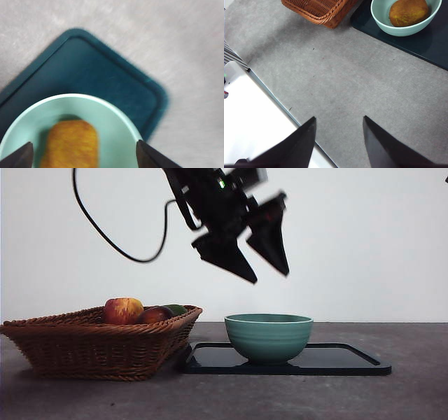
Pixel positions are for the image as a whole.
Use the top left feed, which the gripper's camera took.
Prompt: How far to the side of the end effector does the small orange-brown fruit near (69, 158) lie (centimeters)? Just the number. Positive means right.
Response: -1.5

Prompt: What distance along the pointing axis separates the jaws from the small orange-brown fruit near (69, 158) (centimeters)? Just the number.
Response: 5.3

